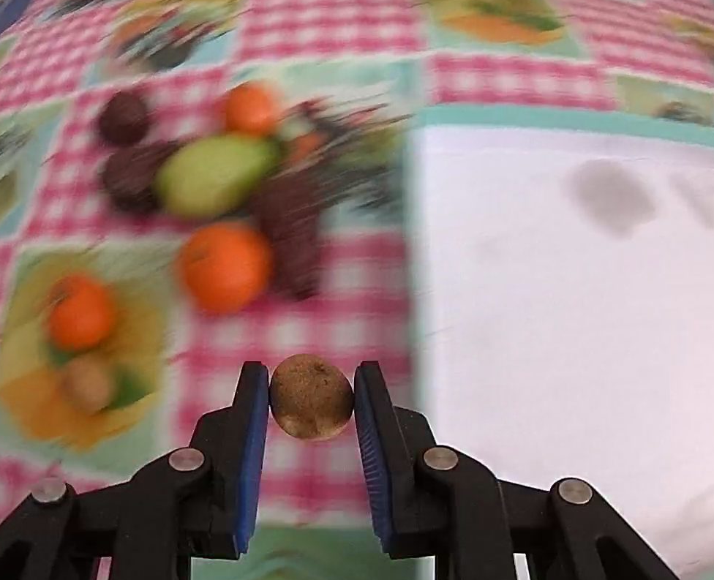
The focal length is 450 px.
1. From this vantage point, how far off is the point at [669, 339]?
17 cm
2. From this vantage point, how far off is the point at [480, 487]?
7 cm
3. From this vantage point, how far off is the point at [284, 30]?
25 cm
4. From this vantage point, how far off is the point at [502, 273]?
19 cm
5. From this vantage point, how far off is the point at [56, 207]?
21 cm
6. From this vantage point, how far off is the point at [292, 411]?
12 cm
